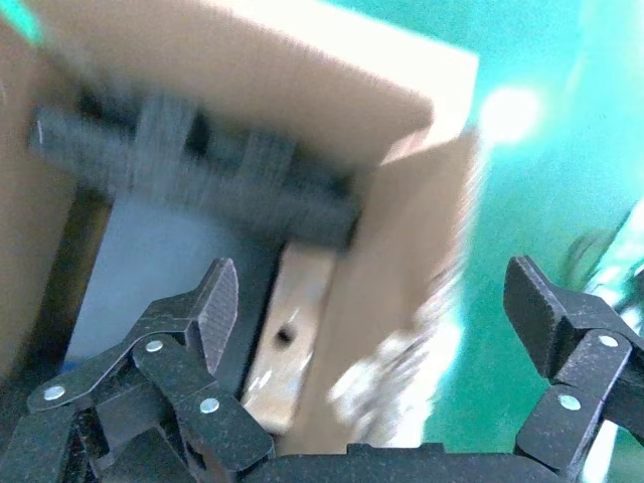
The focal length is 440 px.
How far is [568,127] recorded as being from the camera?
0.42 metres

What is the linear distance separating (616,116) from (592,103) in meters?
0.03

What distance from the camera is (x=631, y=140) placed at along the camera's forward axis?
432 mm

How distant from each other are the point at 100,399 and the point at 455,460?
0.07m

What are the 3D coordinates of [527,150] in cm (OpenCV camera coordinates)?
(19.9, -8.8, 41.5)

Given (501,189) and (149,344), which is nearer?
(149,344)

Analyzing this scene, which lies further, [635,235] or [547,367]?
[635,235]

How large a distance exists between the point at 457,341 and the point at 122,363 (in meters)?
0.38

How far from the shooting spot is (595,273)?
43.9 centimetres

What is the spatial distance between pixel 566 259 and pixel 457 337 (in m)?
0.14

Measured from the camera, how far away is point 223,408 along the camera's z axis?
0.08 meters

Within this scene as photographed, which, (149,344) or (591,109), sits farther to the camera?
(591,109)

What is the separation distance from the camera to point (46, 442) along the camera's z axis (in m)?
0.08

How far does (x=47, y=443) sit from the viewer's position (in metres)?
0.08

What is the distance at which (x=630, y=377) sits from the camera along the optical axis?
94 millimetres

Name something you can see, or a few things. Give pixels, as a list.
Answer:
- box (292,342)

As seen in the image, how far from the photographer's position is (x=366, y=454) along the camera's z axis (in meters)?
0.07

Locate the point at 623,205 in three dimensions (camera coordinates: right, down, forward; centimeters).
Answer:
(31.3, -3.7, 43.7)
